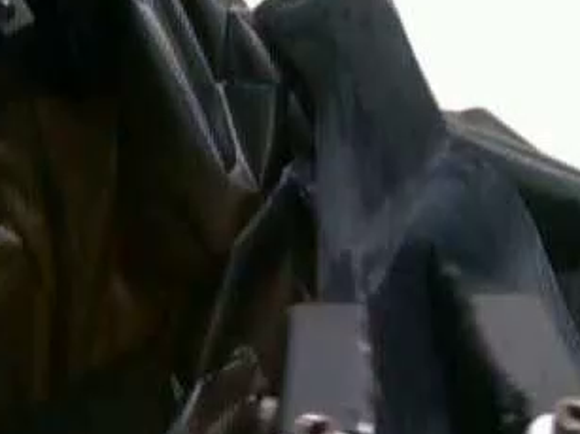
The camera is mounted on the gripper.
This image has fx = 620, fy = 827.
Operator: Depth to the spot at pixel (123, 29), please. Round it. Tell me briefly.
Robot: 7 in, roughly.
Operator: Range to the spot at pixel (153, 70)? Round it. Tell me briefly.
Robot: 7 in or so.
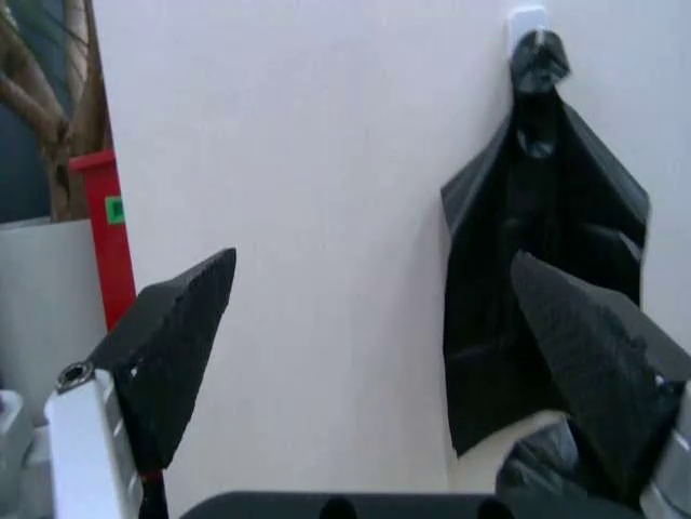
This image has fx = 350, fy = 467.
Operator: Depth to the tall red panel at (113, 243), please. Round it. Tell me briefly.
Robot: 27 in, roughly.
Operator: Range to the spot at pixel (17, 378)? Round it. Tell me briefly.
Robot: 29 in or so.
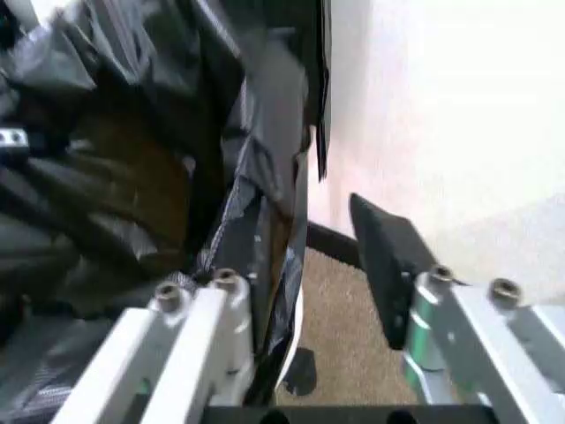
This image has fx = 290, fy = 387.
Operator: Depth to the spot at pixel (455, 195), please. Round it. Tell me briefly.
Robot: 17 in, roughly.
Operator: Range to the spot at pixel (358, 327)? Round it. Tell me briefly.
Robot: 21 in or so.
